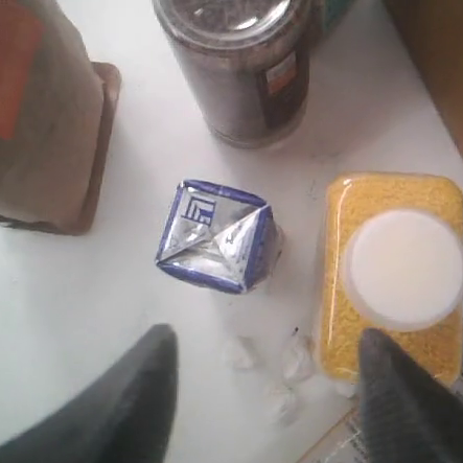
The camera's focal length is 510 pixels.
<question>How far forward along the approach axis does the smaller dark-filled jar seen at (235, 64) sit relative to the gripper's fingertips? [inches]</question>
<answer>5.7in</answer>
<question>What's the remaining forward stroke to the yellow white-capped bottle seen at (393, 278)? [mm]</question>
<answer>46mm</answer>
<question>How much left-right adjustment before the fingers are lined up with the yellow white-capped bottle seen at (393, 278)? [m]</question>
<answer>right by 0.041m</answer>
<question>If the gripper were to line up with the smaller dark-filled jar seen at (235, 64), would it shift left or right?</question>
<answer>left</answer>
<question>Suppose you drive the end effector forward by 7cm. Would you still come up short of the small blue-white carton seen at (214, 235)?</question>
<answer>yes</answer>
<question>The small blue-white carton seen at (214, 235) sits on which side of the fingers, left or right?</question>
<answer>left</answer>
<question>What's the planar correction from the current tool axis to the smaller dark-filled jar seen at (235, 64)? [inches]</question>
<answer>left by 0.5in, then up by 2.4in</answer>
